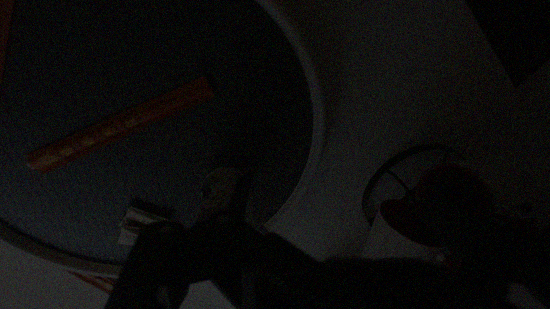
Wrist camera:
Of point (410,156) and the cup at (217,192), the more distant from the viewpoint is point (410,156).
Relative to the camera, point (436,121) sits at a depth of 468 millimetres.
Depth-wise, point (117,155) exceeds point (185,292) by 264 millimetres.
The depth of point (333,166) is 474 millimetres.
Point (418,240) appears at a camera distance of 368 millimetres.
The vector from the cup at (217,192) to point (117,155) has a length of 130 millimetres.
